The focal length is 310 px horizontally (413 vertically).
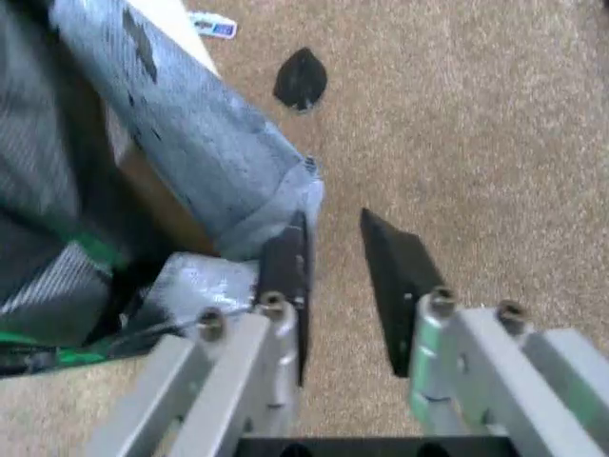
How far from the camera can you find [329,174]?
1.159ft

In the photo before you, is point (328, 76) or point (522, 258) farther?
point (328, 76)

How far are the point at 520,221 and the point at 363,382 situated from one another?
0.191m

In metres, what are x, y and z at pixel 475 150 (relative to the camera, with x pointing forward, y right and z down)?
(0.317, 0.183, -0.060)

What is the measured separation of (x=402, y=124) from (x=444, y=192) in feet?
0.241

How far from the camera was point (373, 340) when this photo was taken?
0.306 m

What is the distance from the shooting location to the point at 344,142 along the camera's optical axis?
1.169 ft

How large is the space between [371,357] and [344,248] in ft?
0.285

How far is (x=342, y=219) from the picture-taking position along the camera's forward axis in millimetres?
339

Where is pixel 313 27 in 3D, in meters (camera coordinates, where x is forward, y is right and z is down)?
(0.399, 0.019, -0.195)

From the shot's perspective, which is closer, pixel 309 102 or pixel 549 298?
pixel 549 298

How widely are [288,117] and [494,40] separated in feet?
0.782

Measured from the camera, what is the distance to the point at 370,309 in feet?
1.025

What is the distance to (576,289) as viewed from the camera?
0.271 meters

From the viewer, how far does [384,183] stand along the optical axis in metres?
0.334

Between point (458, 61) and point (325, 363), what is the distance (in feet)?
0.938

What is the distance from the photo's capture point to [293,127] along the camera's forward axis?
378 millimetres

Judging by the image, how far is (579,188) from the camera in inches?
11.28

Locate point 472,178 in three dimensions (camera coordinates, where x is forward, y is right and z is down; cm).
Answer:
(31.2, 17.7, -3.8)

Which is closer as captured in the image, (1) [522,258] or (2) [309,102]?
(1) [522,258]

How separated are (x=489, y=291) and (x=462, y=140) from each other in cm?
11.9
